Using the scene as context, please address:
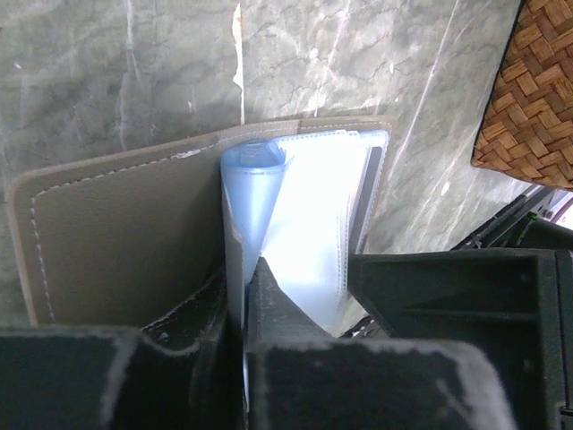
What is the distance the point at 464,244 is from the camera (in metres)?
0.35

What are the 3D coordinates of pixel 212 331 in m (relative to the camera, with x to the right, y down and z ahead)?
(-0.015, 0.023, 0.076)

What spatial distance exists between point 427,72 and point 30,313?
197mm

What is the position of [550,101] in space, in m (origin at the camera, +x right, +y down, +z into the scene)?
(0.156, -0.067, 0.238)

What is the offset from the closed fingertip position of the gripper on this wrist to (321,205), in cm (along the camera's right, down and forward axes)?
(2.9, -2.2, 0.3)

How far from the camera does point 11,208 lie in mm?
89

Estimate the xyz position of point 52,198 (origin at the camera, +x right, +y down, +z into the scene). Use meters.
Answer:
(-0.059, -0.004, 0.093)

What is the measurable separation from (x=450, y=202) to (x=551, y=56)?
0.11m

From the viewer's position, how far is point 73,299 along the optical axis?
4.21 inches

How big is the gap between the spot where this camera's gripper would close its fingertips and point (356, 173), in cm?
6.1

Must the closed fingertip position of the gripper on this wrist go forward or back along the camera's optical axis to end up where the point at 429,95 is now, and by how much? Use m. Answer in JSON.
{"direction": "forward", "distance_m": 0.059}

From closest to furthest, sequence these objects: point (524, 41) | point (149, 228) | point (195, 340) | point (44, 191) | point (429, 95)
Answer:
point (195, 340), point (44, 191), point (149, 228), point (429, 95), point (524, 41)

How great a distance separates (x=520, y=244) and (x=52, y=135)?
458mm

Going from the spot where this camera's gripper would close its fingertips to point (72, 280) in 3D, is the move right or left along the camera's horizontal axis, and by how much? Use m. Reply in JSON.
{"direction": "left", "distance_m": 0.044}

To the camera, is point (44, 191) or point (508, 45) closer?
point (44, 191)

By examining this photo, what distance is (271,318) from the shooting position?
85mm

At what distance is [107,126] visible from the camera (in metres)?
0.10

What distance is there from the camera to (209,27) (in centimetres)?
10.7

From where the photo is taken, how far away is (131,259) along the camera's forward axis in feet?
0.38

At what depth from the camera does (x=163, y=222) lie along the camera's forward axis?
4.62 inches

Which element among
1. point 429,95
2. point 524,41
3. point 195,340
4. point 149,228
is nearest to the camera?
point 195,340

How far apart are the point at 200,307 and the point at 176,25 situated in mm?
74

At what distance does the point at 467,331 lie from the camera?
0.15m

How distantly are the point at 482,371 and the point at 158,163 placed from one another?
0.10 m

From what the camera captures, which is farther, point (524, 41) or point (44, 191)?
point (524, 41)

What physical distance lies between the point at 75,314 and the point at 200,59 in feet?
0.27

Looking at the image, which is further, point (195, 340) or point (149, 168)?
point (149, 168)
